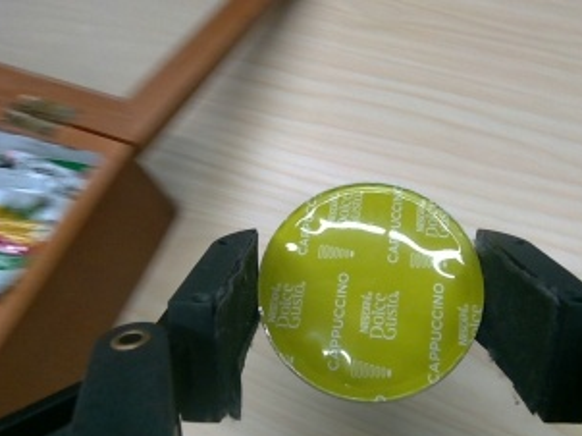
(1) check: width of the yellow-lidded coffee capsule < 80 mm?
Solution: yes
